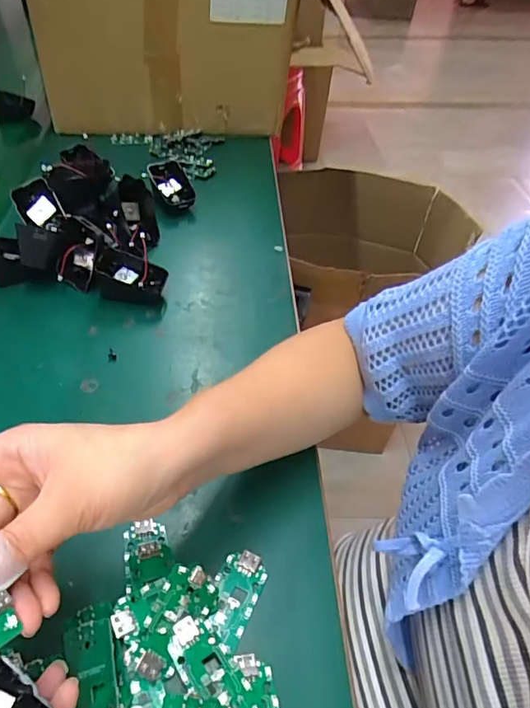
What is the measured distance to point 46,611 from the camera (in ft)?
0.641

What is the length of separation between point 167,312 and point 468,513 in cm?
33.8

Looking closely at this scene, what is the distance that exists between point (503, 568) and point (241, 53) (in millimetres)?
770

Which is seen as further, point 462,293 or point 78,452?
point 462,293

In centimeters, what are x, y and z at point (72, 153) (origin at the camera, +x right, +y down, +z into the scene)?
(-25.1, -25.6, 61.8)

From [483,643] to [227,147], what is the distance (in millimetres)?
705

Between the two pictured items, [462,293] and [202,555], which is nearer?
[462,293]

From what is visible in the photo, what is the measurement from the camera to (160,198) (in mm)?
599

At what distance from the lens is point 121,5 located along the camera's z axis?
0.627 meters

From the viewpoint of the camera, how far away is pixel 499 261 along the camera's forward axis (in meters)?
0.267

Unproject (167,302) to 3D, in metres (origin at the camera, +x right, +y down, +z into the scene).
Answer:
(-0.105, -0.053, 0.501)

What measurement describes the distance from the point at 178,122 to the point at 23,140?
11.26 inches

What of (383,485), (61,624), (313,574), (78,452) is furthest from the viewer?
(383,485)

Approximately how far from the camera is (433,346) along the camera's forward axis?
0.291 metres

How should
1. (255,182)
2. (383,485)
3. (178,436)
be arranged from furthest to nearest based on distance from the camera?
1. (383,485)
2. (255,182)
3. (178,436)

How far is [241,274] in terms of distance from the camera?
53.5cm

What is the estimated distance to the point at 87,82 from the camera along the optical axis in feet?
2.488

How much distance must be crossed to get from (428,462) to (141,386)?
23.9 centimetres

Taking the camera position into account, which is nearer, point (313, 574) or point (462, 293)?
point (462, 293)

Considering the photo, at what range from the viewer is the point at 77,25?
66.5 cm

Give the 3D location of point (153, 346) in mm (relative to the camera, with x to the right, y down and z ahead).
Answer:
(-106, -6, 439)

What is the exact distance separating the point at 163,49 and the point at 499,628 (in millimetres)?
774

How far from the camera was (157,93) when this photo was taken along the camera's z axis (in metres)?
0.775
